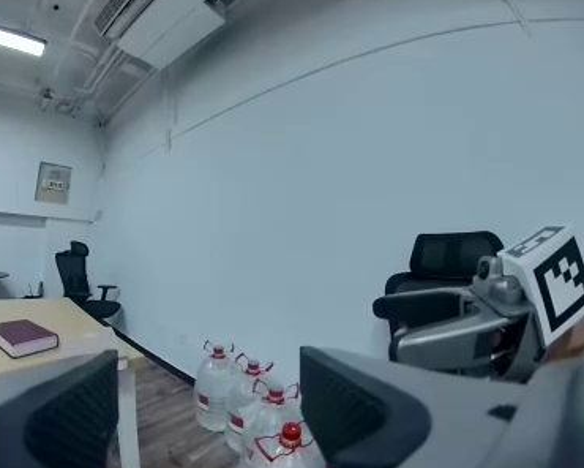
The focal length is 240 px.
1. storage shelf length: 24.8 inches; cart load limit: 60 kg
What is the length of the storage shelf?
The storage shelf is 24.8 inches long.
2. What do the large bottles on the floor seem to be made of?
Clear plastic
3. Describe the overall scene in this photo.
This is an indoor room with pale walls, a wood-look floor and exposed pipes and ducts along the ceiling. A table holding a book is on the left, large bottles with red caps stand on the floor, and black office chairs are near the wall. Dark gripper fingers reach in from the bottom, and a gray mechanical gripper with a black-and-white marker is on the right.
4. Depth estimate for the maroon book near (22, 339), please. (Unit: centimeters)
35 centimeters.
